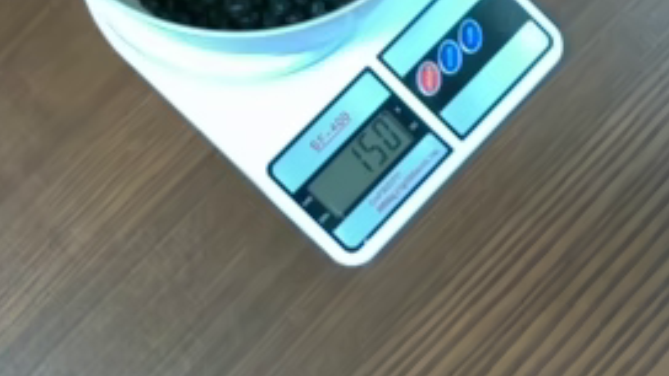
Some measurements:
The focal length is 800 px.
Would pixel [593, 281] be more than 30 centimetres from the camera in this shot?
Yes.
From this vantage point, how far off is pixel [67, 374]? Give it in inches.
Somewhere near 14.3 inches.
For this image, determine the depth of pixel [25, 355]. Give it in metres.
It's 0.364 metres away.
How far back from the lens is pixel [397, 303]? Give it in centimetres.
About 36.8 centimetres.
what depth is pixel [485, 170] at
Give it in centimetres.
Roughly 37.9 centimetres.
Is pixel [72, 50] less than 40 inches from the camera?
Yes.
